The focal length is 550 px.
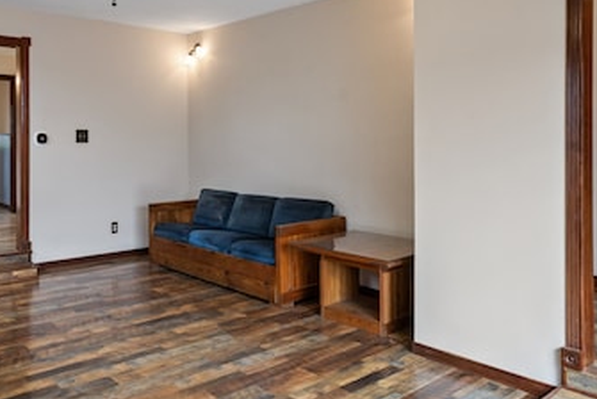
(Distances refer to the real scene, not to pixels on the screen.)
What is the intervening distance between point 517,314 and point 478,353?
34cm

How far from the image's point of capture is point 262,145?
5589mm

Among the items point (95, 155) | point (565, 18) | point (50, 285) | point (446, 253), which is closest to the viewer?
point (565, 18)

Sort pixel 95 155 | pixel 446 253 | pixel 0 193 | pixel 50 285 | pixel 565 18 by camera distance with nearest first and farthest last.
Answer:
1. pixel 565 18
2. pixel 446 253
3. pixel 50 285
4. pixel 95 155
5. pixel 0 193

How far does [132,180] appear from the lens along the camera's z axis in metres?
5.96

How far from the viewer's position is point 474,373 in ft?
10.7

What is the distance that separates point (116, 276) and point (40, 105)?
1847 mm

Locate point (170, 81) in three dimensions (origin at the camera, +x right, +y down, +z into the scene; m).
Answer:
(-1.50, -1.37, 6.24)

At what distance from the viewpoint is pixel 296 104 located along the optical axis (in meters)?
5.25

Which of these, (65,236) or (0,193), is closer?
(65,236)

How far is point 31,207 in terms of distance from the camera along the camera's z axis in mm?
5116

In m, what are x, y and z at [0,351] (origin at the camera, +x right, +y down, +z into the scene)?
(-1.82, 0.93, 3.14)

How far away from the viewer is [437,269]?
3444mm

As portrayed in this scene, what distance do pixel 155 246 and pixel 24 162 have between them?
61.2 inches

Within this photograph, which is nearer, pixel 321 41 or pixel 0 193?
pixel 321 41

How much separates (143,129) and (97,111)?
0.59m

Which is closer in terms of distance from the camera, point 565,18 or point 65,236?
point 565,18

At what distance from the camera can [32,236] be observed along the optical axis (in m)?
5.14

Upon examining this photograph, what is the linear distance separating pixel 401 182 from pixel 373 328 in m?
1.24

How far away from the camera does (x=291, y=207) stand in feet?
16.3

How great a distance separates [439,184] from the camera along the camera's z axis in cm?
341

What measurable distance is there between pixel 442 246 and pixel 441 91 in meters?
0.91

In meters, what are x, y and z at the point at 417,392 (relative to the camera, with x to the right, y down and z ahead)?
(0.60, 1.00, 2.97)
